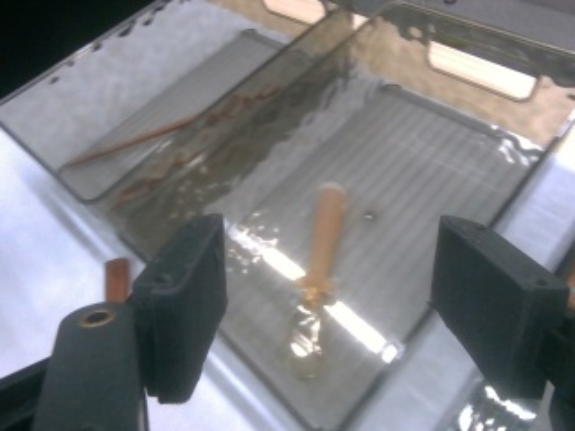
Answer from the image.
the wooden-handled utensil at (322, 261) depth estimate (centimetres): 25.2
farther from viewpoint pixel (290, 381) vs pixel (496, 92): pixel (496, 92)
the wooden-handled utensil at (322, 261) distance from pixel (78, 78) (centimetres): 26.0
